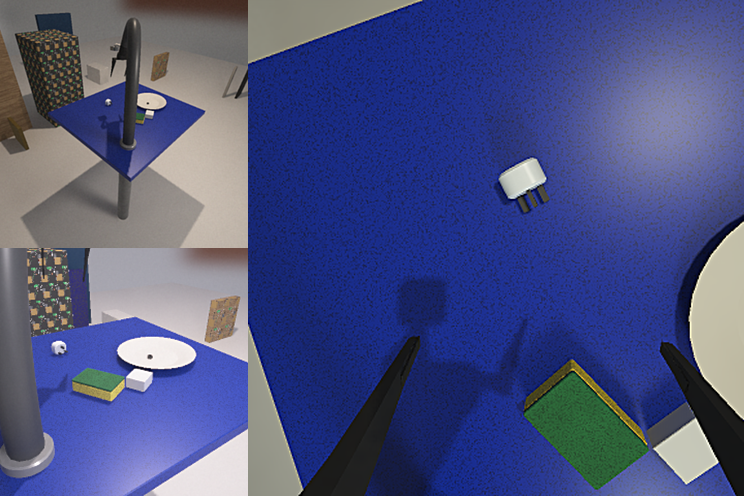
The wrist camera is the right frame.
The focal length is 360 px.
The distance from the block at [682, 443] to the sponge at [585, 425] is 9 cm.
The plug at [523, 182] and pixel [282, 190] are 28 cm apart.
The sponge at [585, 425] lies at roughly 36 cm from the camera.
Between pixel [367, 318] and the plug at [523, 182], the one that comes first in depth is the plug at [523, 182].
